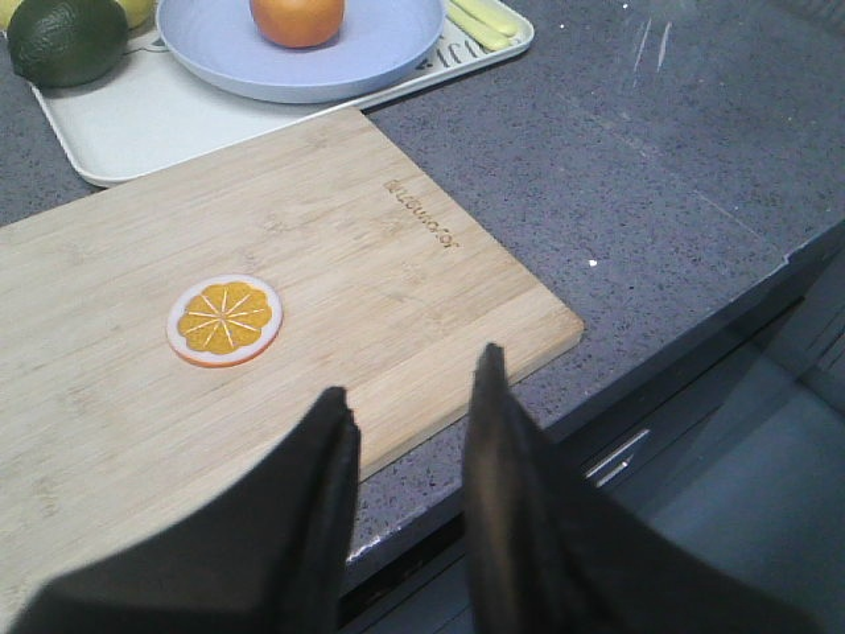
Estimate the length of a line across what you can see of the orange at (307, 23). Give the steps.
True size ≈ 6.4 cm
Endpoints: (256, 23), (339, 23)
Apparent size = 339 - 256 = 83 px
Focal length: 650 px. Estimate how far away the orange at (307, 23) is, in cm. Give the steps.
Distance = focal length · true size / apparent size = 650 · 6.4 / 83 = 50.1 cm
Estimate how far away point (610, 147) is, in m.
0.459
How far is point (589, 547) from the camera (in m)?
0.073
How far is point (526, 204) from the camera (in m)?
0.420
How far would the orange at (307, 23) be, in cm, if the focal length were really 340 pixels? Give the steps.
Distance = focal length · true size / apparent size = 340 · 6.4 / 83 = 26.2 cm
